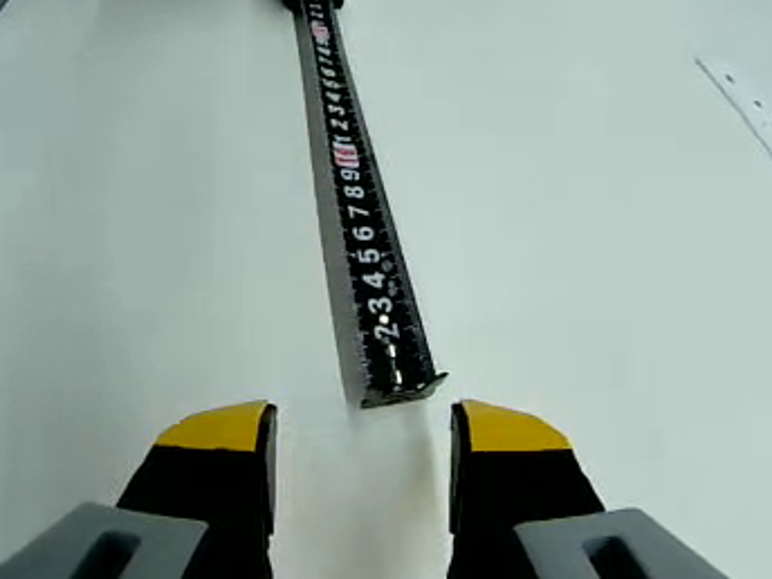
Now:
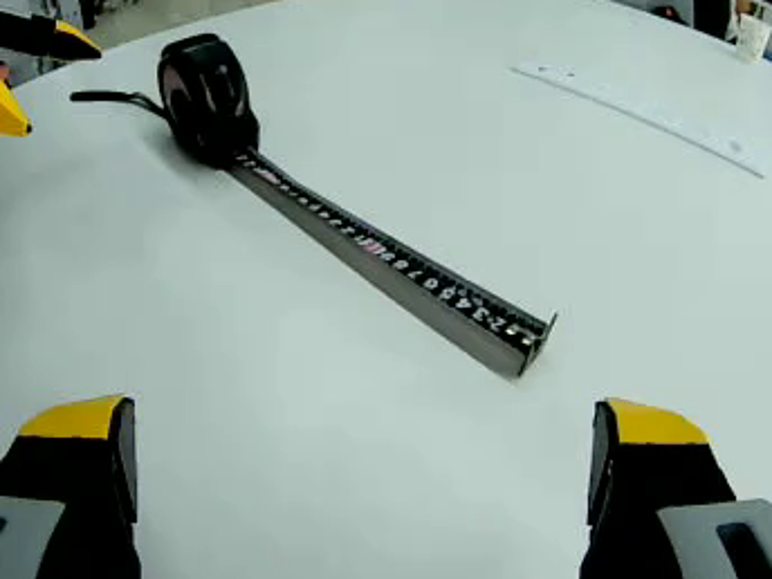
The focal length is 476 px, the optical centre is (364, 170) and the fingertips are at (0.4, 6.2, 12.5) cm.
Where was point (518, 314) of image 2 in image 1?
[418, 337]
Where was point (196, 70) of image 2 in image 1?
out of view
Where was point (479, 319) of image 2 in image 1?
[371, 311]
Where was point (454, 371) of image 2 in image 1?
[313, 358]
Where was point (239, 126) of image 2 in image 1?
out of view
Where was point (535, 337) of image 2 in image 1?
[408, 382]
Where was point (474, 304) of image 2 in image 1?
[385, 288]
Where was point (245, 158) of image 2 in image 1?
[317, 7]
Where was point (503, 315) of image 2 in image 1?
[402, 326]
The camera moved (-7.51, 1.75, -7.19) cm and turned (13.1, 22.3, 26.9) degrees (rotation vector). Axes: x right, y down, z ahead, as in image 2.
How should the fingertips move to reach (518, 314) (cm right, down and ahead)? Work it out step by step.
In image 1: (418, 337)
Lens distortion: small
Without the rotation = (418, 337) rotated by (-13.1, -22.3, -26.9) degrees = (338, 465)
Shift in x = 338 - 518 = -180 px
Pixels from centre = 338 - 364 = -26 px
Depth = (focal length × move right - pixels from centre × move ahead) / shift = (476 × (-7.51) - (-26) × (-7.19)) / (-180) = (-3574.76 - 186.94) / (-180) = -3761.7 / (-180) = 20.9 cm
Right of the camera ≈ 7.2 cm
Down from the camera ≈ 6.8 cm
From the fingertips = (right, down, depth) - fingertips = (7.2, 6.8, 20.9) - (0.4, 6.2, 12.5) = (6.8, 0.6, 8.4) cm
Between the fingers? no
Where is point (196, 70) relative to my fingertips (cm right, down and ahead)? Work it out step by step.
In image 1: out of view, so can't triangulate
Depth by eye ≈ 30.1 cm
Right of the camera ≈ -11.3 cm
Down from the camera ≈ -6.7 cm
From the fingertips = (right, down, depth) - fingertips = (-11.3, -6.7, 30.1) - (0.4, 6.2, 12.5) = (-11.7, -12.9, 17.6) cm
Between the fingers? no
